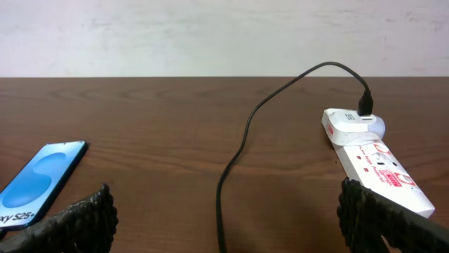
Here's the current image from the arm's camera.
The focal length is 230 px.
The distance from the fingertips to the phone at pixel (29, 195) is 324 mm.
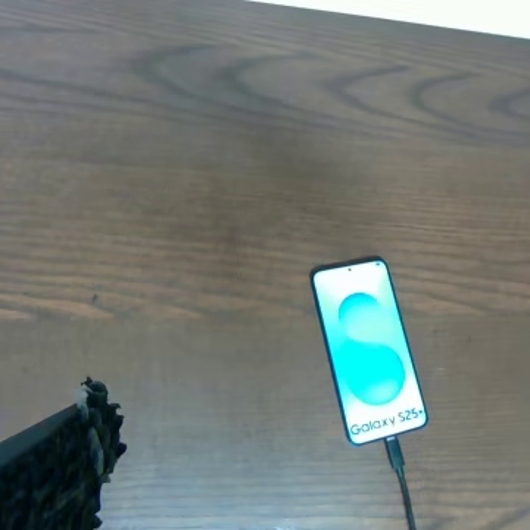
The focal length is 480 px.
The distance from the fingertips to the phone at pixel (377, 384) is 335 mm.
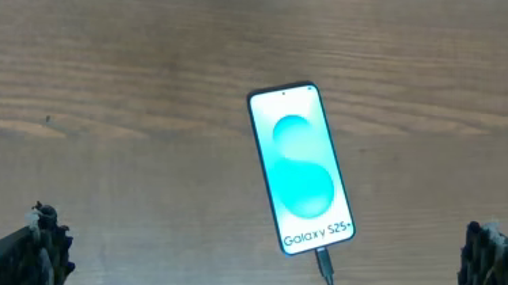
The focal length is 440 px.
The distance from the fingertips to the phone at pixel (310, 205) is 333 mm.
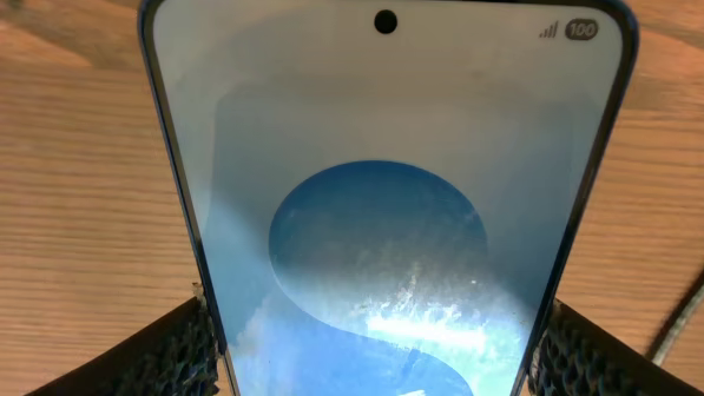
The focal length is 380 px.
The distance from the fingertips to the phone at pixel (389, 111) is 56 mm.
